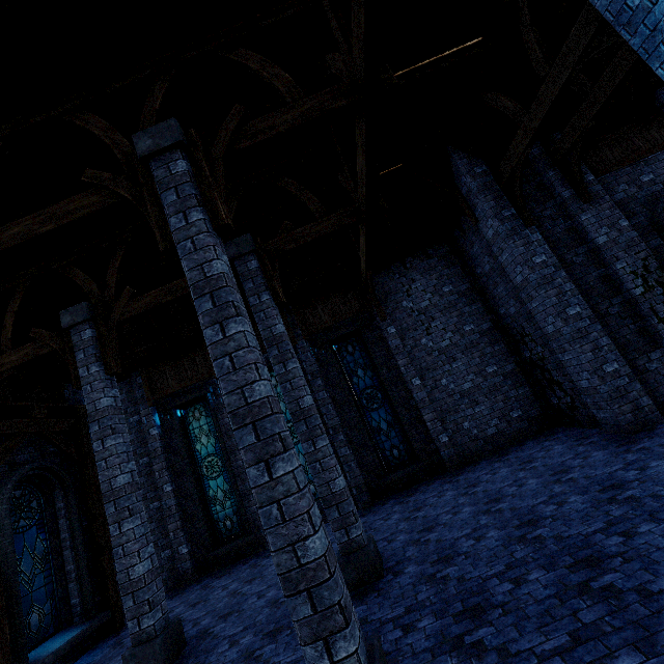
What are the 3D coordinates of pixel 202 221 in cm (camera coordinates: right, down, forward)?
(-166, -142, 426)

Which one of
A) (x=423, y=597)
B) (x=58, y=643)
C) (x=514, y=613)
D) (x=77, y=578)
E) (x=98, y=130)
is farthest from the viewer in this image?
(x=77, y=578)

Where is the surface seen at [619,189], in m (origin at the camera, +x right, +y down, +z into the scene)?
(7.70, -3.82, 8.88)

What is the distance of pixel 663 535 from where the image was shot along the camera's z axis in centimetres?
389

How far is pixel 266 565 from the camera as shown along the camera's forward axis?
351 inches

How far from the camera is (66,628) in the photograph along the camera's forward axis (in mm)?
8266

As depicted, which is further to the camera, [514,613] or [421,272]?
[421,272]

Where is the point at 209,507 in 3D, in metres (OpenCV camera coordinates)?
(-4.16, 5.95, 11.23)

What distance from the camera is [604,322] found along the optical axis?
810cm

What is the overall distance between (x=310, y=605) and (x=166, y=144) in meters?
5.65

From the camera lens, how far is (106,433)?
6.79m

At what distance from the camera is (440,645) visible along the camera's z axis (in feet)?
12.1

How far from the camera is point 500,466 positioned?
8875 millimetres

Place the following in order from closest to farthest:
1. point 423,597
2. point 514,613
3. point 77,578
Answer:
point 514,613, point 423,597, point 77,578

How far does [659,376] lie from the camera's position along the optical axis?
25.2 feet

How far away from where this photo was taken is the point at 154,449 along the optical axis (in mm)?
11383

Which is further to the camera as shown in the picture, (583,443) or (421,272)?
(421,272)

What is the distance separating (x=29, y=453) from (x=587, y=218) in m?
15.8

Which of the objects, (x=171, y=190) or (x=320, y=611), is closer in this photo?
(x=320, y=611)

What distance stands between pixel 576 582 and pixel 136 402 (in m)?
12.8

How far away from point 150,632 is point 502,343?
1146 centimetres

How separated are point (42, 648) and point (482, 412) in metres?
12.7

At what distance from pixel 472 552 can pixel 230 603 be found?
18.3 feet
